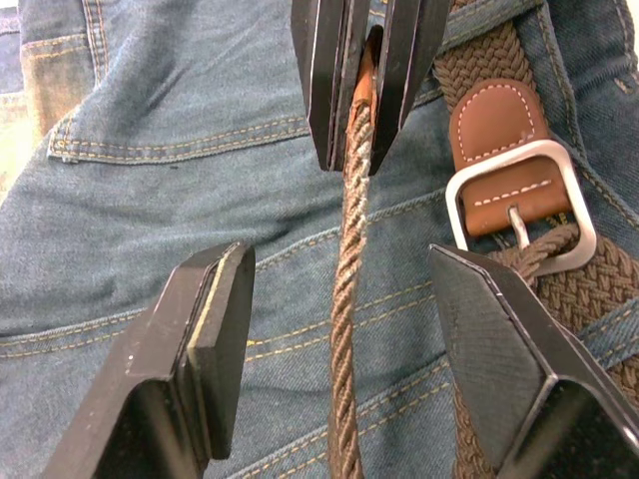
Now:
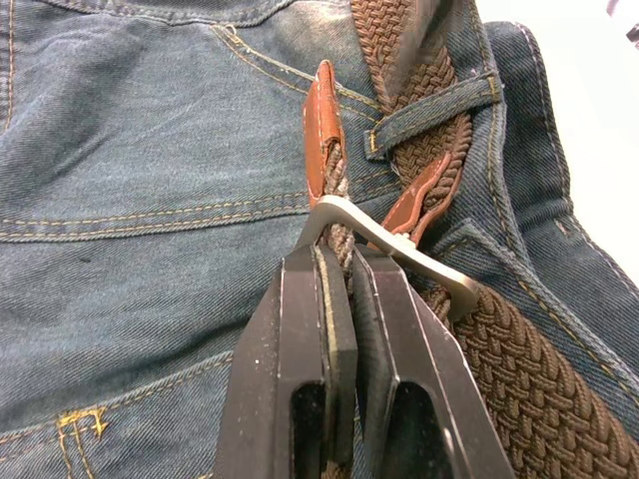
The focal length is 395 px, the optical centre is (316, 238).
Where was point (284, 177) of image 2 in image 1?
hidden
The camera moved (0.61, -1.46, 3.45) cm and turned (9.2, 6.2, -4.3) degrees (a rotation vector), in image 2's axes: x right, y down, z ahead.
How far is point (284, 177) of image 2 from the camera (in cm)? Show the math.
In image 1: hidden, so can't triangulate
Depth by eye ≈ 16.1 cm
